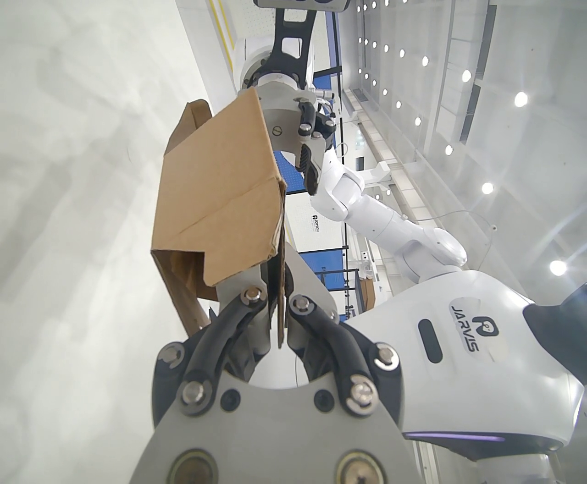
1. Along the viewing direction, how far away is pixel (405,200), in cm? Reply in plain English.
The distance between the lens and pixel (405,200) is 541.3 cm.
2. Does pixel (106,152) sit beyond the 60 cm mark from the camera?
Nope.
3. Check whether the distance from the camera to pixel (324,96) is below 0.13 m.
Nope.
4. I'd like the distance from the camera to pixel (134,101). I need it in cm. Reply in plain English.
The distance from the camera to pixel (134,101) is 29.9 cm.
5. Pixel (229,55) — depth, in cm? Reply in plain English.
Pixel (229,55) appears at a camera distance of 229.0 cm.
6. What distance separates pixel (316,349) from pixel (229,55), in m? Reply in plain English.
The vector from pixel (316,349) to pixel (229,55) has a length of 3.107 m.
